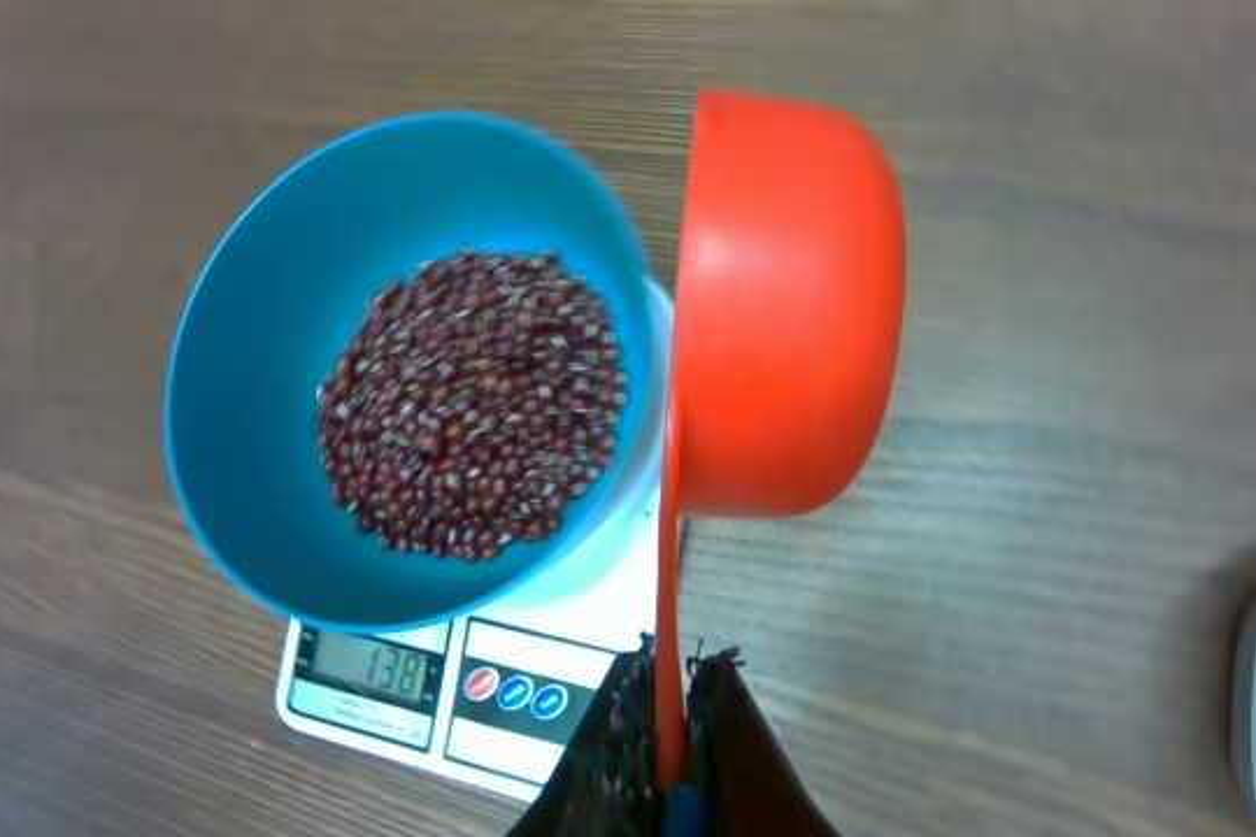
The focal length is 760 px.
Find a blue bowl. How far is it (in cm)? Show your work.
Pixel: (436, 182)
Edge pixels: (165, 392), (650, 351)
Size in the image = √((650 - 165)² + (392 - 351)²) = 487 px
Physical size ≈ 16.1 cm
Depth = focal length × physical size / size in the image = 760 × 16.1 / 487 = 25.1 cm
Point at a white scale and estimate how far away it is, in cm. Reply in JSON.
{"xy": [457, 698], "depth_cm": 28.9}
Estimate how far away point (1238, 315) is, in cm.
28.0
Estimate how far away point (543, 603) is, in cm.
28.5
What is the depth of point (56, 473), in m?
0.375
